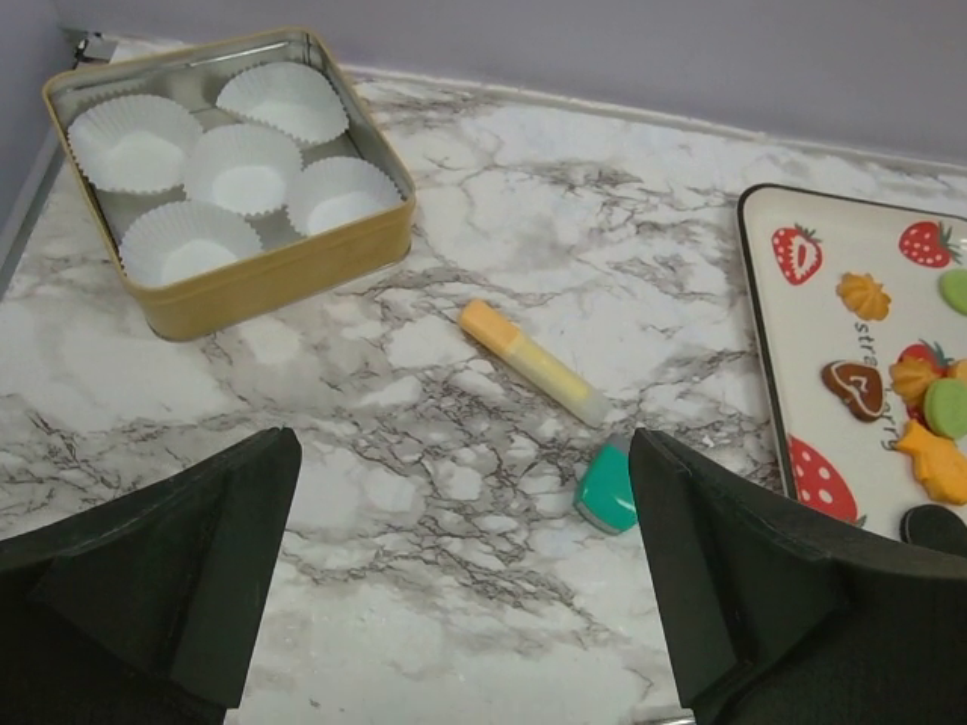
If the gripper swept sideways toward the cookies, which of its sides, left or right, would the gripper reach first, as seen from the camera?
left
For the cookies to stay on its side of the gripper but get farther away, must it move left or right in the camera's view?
right
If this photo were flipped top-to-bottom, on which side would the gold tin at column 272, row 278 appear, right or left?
left
